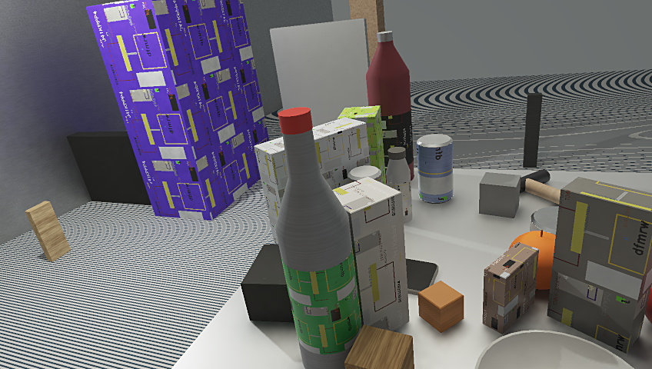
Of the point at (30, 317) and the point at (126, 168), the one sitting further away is the point at (126, 168).
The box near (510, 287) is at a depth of 487 mm.
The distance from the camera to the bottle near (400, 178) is 734 mm.
